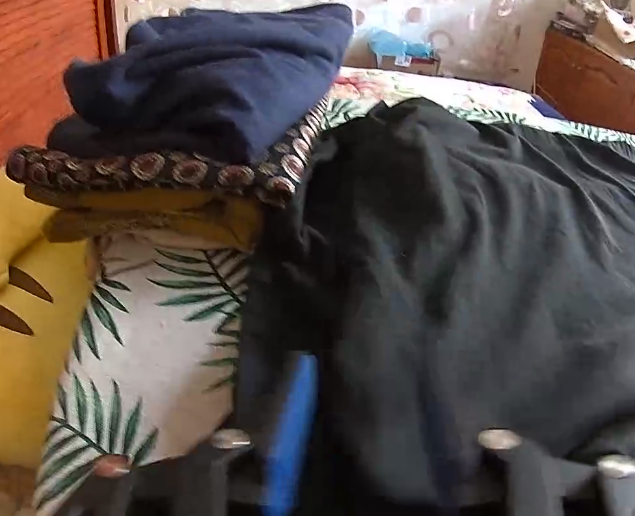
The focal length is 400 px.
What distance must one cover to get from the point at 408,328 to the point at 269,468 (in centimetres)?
10.9

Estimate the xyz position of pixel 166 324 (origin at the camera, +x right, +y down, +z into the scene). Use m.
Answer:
(-0.077, 0.033, 0.191)

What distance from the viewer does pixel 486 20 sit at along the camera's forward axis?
1691mm

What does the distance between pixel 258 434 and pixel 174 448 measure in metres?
0.091

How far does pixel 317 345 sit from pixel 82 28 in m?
1.110

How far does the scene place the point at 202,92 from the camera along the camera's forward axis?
18.0cm

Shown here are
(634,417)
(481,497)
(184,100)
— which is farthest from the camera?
(184,100)

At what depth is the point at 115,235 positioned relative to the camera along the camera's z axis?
23.8 centimetres

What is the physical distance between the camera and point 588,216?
0.246 meters

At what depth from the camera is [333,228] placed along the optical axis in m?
0.216

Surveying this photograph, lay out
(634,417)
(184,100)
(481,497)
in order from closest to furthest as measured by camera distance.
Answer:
1. (481,497)
2. (634,417)
3. (184,100)

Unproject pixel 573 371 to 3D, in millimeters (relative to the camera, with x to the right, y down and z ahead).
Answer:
(117, 53, 154)

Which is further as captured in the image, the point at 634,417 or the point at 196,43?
the point at 196,43

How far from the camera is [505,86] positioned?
1.922 metres

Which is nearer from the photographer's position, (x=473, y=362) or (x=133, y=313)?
(x=473, y=362)

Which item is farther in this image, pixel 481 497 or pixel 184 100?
pixel 184 100

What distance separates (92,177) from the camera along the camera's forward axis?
18.4cm

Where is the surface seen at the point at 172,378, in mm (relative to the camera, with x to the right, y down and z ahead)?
(-67, 54, 170)

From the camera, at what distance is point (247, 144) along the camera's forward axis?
177 mm

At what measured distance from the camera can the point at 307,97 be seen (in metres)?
0.228

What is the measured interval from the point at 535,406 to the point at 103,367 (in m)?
0.198

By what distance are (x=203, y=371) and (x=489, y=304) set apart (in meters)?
0.139
